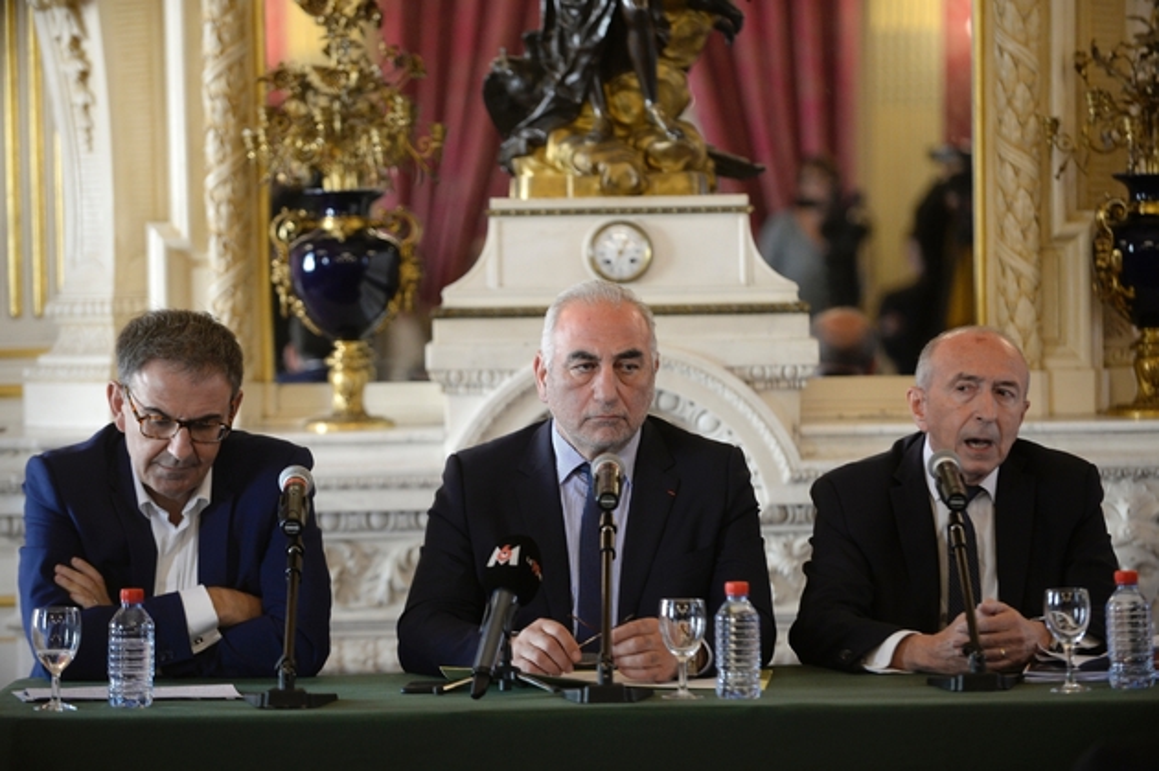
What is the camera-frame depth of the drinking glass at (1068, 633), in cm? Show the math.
Edges: (1067, 588), (1067, 694)
Physical span parallel to the image plane ~ 18.3 cm
Span in pixels = 694 - 588 = 106 px
Focal length ~ 3630 px
Depth = focal length * physical span / span in pixels = 3630 * 18.3 / 106 = 626.7 cm
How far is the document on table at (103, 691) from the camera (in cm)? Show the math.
Edges: (14, 694), (238, 691)
Physical span parallel to the image plane ~ 37.7 cm
Span in pixels = sqrt((238 - 14)**2 + (694 - 691)**2) = 224 px
Depth = focal length * physical span / span in pixels = 3630 * 37.7 / 224 = 610.9 cm
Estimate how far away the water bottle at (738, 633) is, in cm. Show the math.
Edges: (736, 580), (739, 699)
Physical span parallel to the image plane ~ 19.8 cm
Span in pixels = sqrt((739 - 736)**2 + (699 - 580)**2) = 119 px
Depth = focal length * physical span / span in pixels = 3630 * 19.8 / 119 = 604.0 cm
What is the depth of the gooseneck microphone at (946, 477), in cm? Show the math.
Edges: (939, 451), (960, 510)
Physical span parallel to the image plane ~ 11.0 cm
Span in pixels = sqrt((960 - 939)**2 + (510 - 451)**2) = 63 px
Depth = focal length * physical span / span in pixels = 3630 * 11.0 / 63 = 633.8 cm
